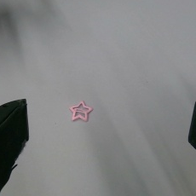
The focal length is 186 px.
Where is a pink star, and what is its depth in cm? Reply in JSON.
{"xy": [80, 111], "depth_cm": 22.8}
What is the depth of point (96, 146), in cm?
20.6
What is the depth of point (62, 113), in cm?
23.1
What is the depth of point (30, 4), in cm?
35.2
